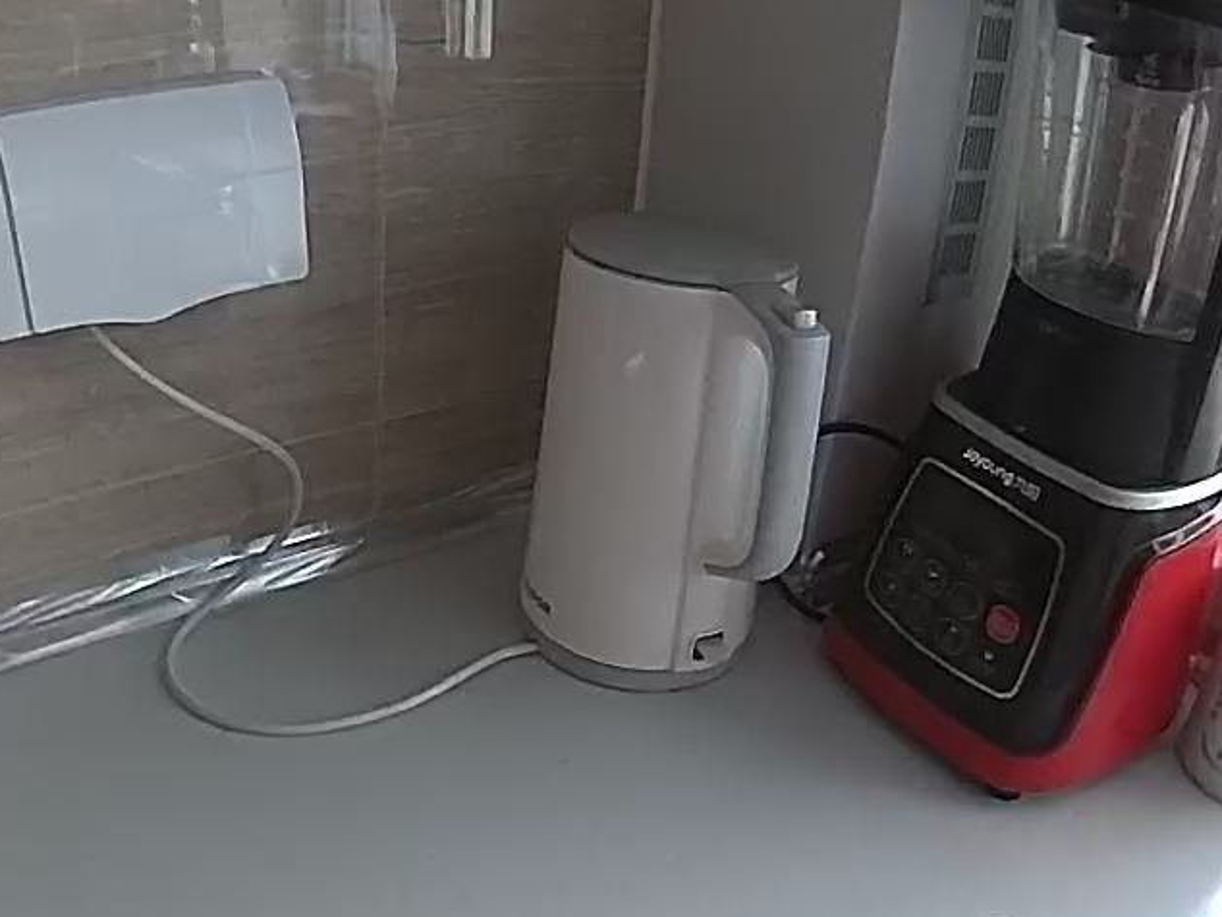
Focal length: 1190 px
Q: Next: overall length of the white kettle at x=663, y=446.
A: 26.4 cm.
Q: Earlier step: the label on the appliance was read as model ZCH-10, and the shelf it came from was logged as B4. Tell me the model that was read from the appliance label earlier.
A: The model read from the label was ZCH-10.
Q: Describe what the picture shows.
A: A white electric kettle stands on a grey countertop beside a red and black blender, with a pale cord running from its base to a white cover on a wood-look wall.
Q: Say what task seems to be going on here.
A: No task is clearly under way, as the appliances are just standing on the counter.
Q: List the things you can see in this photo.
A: A white kettle, a red and black blender, a white socket cover, a pale cord and a grey counter are in view.
